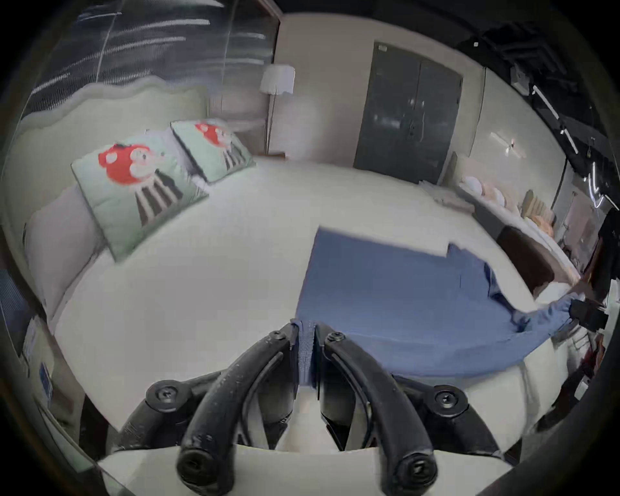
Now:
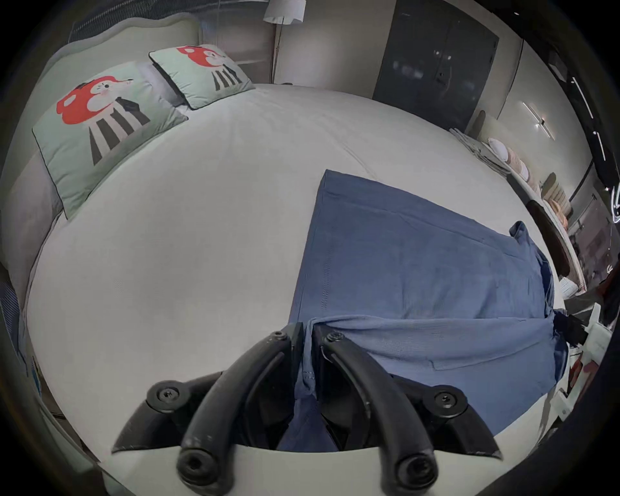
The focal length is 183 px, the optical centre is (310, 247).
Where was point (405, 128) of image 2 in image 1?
[374, 195]
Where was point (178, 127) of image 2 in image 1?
[202, 201]
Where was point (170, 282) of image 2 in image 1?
[232, 308]
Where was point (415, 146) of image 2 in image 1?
[378, 213]
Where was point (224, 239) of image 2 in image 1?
[260, 287]
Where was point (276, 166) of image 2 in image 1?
[282, 245]
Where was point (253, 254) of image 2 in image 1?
[276, 294]
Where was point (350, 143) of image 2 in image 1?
[328, 222]
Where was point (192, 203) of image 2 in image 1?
[236, 267]
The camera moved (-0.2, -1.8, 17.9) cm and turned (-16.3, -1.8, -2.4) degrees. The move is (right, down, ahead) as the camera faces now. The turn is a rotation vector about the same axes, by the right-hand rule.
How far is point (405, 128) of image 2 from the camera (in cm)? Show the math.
In image 1: (374, 195)
Lens distortion: too large to triangulate
Depth ~ 48.7 cm
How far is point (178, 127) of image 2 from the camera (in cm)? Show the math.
In image 1: (202, 201)
Lens distortion: too large to triangulate
Depth ~ 34.0 cm
